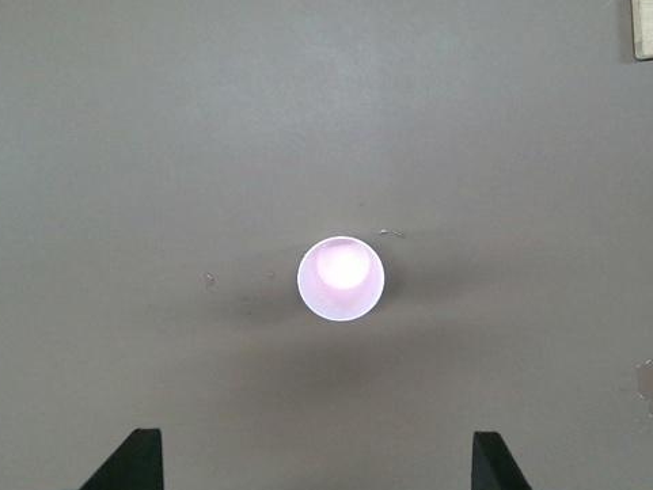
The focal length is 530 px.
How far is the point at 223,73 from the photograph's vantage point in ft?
1.704

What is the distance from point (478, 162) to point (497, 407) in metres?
0.265

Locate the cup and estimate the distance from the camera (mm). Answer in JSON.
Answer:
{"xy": [341, 278], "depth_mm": 543}

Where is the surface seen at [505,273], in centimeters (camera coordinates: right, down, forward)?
(18.7, 3.0, 53.8)

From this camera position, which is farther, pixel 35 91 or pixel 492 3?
pixel 35 91

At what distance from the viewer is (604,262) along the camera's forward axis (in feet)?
1.744

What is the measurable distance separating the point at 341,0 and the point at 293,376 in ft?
1.260

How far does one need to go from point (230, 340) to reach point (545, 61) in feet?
1.399

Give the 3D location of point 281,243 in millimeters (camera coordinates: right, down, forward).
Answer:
(-45, -1, 544)

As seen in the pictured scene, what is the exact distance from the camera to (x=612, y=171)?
1.696 feet

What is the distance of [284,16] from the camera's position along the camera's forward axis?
508 mm

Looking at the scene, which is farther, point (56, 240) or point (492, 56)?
point (56, 240)

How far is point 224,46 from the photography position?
0.515 m

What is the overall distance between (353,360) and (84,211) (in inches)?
12.49

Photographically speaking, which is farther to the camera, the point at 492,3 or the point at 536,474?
the point at 536,474

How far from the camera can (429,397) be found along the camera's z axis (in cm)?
56.2

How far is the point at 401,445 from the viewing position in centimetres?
57.2

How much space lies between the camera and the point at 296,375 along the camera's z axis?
56.5 centimetres
